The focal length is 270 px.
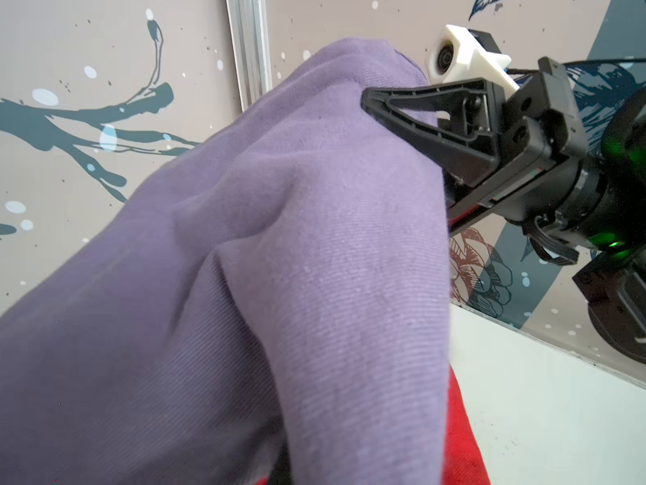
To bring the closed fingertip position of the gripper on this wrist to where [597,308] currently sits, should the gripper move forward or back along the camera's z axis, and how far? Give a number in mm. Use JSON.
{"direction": "forward", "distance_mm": 76}

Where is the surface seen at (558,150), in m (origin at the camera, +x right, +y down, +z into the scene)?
(0.113, -0.041, 0.124)

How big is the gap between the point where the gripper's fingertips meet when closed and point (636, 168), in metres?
0.21

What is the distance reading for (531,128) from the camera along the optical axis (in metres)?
0.13

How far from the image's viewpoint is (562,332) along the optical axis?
0.40m

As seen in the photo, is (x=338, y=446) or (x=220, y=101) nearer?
(x=338, y=446)

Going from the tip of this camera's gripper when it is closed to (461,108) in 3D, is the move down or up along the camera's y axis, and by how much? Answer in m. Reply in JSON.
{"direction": "up", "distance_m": 0.125}

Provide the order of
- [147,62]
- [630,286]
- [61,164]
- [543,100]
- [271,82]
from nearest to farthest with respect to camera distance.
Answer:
1. [543,100]
2. [630,286]
3. [61,164]
4. [147,62]
5. [271,82]

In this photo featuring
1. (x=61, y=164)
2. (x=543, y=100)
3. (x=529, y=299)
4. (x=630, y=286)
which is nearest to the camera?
(x=543, y=100)

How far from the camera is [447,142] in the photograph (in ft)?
0.47

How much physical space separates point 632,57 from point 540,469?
1.225ft

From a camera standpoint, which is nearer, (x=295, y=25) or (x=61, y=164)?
(x=61, y=164)

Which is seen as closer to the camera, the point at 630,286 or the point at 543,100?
the point at 543,100

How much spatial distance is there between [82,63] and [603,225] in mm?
502

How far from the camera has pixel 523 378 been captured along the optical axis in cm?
32.4

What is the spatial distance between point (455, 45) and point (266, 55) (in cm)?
32.9

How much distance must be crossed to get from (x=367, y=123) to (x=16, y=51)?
0.36m

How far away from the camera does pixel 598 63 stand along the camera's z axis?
24.5 centimetres

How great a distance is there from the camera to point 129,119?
36.6cm

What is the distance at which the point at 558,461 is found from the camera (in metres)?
0.26

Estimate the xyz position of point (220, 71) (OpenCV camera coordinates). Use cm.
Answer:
(-16.6, -26.1, 44.6)

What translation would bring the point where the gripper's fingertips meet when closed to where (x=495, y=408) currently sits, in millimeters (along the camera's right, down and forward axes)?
(189, 125, 203)

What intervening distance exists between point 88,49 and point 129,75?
4.3cm

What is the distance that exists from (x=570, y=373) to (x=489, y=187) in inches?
13.16

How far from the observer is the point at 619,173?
6.30 inches

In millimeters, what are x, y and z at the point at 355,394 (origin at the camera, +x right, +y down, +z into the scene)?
(7, 32, 61)

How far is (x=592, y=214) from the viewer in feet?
0.54
